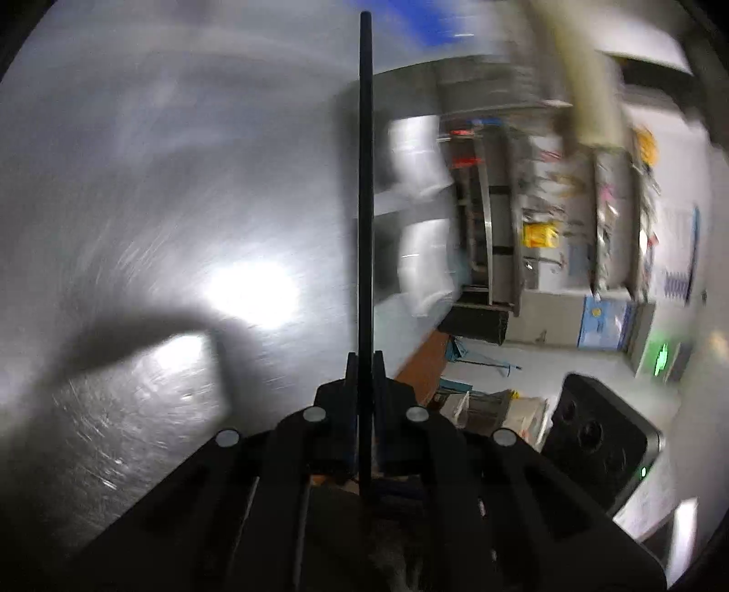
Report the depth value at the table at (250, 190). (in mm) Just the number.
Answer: 147
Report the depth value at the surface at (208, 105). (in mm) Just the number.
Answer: 112
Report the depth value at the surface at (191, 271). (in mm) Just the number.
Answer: 122
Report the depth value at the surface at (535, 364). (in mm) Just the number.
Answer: 2603
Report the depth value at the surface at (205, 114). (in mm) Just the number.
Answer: 113
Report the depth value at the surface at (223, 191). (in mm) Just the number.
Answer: 132
